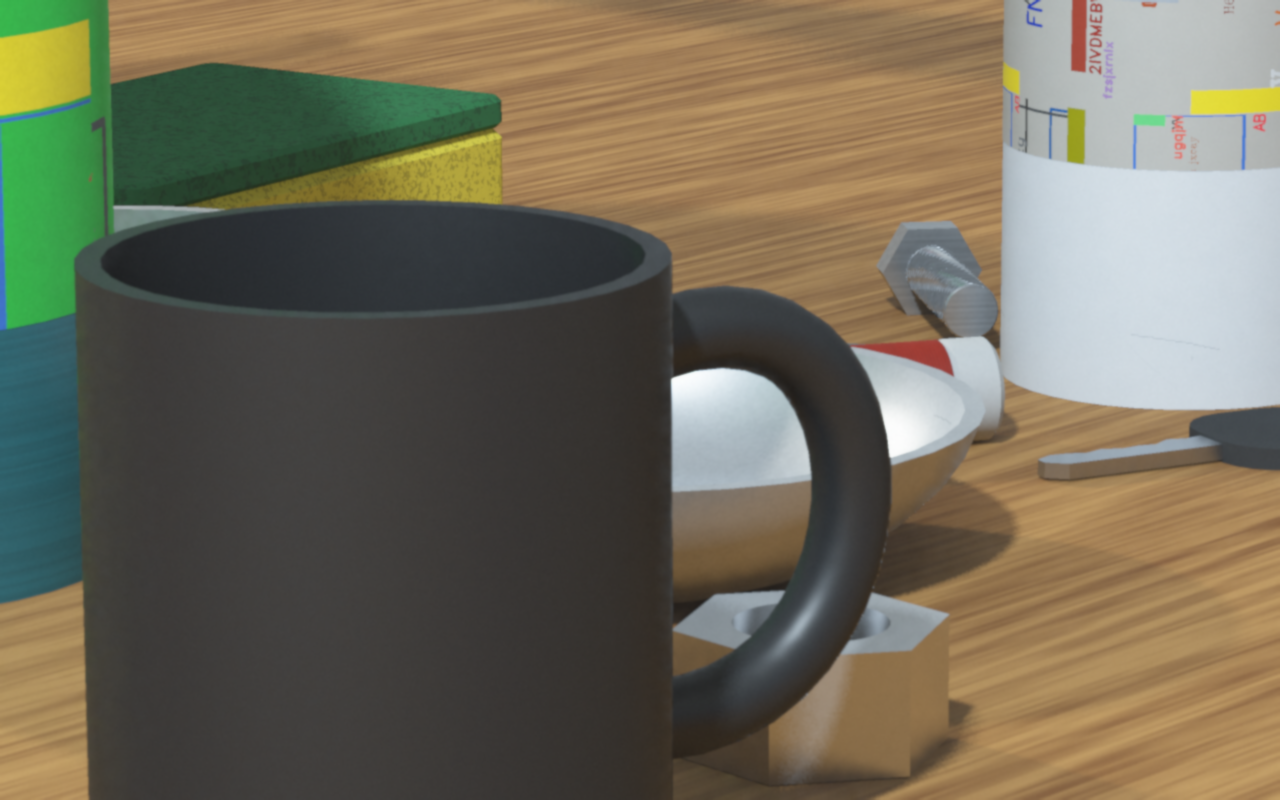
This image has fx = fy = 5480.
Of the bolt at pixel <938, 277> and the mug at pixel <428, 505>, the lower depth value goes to the mug.
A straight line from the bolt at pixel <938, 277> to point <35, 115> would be 225 mm long.
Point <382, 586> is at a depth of 599 mm.
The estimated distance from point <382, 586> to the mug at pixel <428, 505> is 10 mm.
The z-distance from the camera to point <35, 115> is 776 mm.
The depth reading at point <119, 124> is 1004 mm.
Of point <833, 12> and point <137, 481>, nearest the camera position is point <137, 481>.
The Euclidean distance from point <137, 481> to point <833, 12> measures 724 mm.
